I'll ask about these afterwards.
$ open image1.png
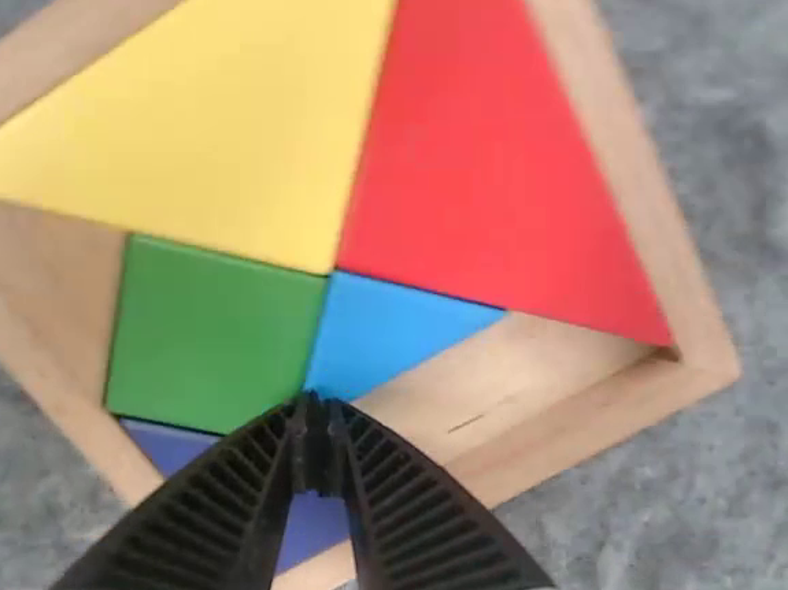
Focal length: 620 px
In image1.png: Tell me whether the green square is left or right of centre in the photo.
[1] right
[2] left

[2]

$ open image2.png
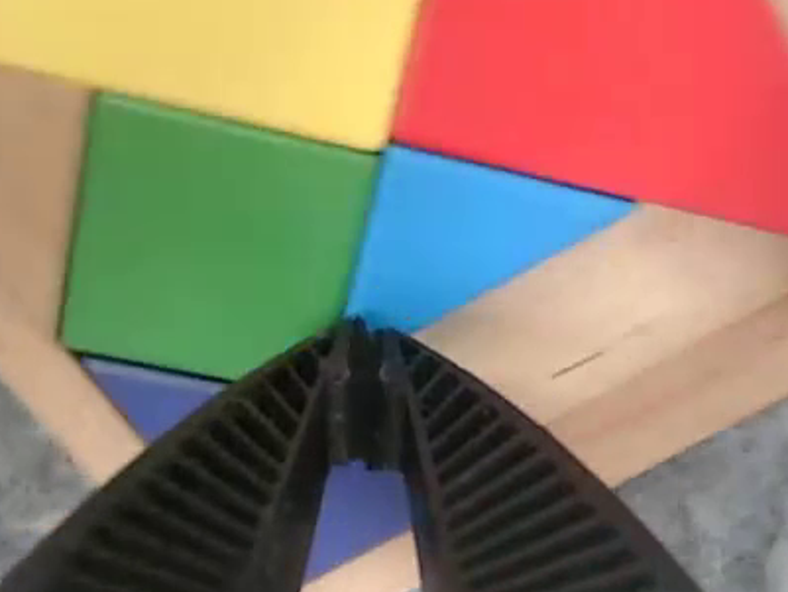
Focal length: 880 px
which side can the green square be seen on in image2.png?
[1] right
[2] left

[2]

